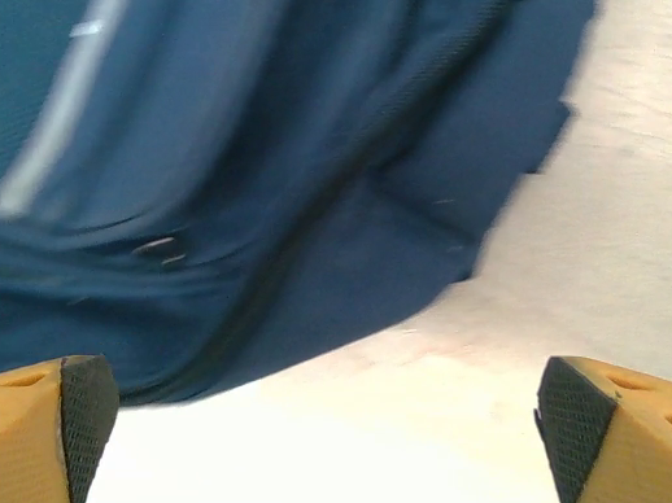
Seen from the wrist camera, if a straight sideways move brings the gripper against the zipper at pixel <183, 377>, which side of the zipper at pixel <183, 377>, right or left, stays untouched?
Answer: left
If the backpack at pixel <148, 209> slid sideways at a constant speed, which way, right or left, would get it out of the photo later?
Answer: right
